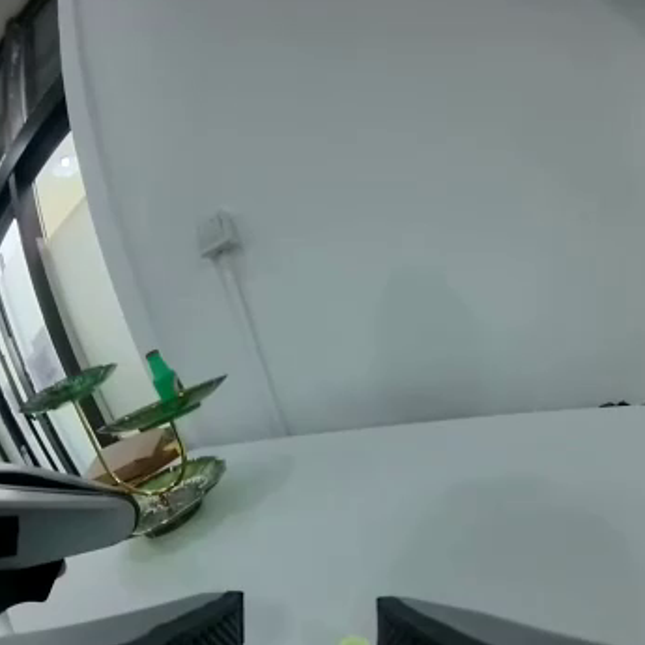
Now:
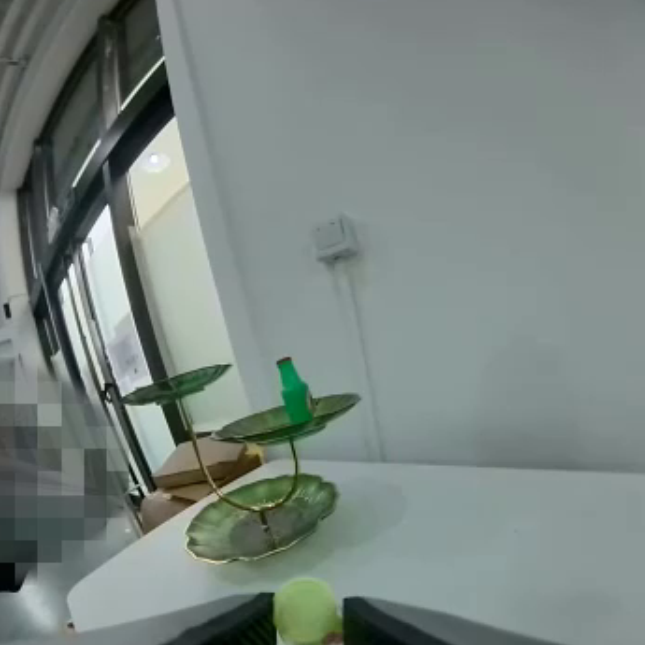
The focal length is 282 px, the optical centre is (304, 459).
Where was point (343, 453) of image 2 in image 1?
[249, 434]
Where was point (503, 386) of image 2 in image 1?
[382, 351]
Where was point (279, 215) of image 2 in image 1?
[166, 218]
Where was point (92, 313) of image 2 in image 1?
[8, 330]
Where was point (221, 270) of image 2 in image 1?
[118, 275]
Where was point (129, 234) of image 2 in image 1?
[38, 246]
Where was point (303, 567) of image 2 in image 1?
[197, 537]
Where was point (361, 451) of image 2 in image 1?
[265, 429]
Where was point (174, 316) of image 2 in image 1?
[88, 324]
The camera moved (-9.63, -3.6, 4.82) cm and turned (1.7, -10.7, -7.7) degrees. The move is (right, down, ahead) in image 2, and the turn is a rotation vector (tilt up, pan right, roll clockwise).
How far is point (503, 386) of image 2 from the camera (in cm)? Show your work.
In image 1: (382, 351)
Lens distortion: too large to triangulate
Estimated depth ≈ 48.1 cm
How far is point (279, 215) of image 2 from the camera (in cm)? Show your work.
In image 1: (166, 218)
Lens distortion: too large to triangulate
Estimated depth ≈ 55.7 cm
